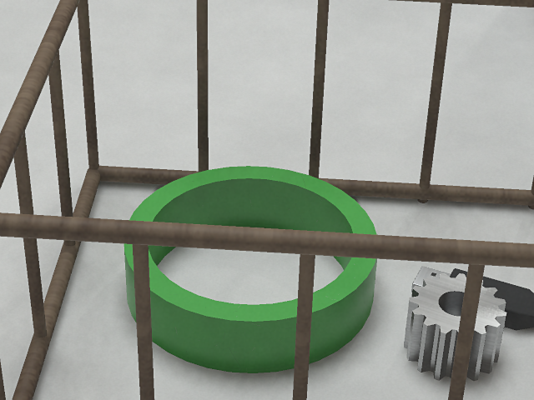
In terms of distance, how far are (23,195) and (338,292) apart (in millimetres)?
113

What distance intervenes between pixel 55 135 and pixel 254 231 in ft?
0.446

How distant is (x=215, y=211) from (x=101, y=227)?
0.157 meters

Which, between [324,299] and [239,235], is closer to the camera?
[239,235]

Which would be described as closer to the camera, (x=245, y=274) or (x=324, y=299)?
(x=324, y=299)

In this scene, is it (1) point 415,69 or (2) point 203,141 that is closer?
(2) point 203,141

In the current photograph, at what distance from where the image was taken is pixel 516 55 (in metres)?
0.618

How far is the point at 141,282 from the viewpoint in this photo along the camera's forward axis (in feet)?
1.126

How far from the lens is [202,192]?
480mm

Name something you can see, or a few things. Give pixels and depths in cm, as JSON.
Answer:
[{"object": "gear", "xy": [442, 323], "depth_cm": 41.8}]

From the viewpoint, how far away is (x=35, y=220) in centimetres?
33.4

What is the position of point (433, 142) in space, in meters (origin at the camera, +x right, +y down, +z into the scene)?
(0.067, -0.023, 0.496)

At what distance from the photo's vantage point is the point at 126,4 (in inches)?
25.73

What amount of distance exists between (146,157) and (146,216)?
80 mm

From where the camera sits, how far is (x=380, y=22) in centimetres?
64.3

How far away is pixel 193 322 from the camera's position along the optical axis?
0.420m

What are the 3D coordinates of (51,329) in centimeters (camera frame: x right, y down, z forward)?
(-7.6, 4.6, 43.5)

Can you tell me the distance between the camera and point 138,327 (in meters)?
0.354
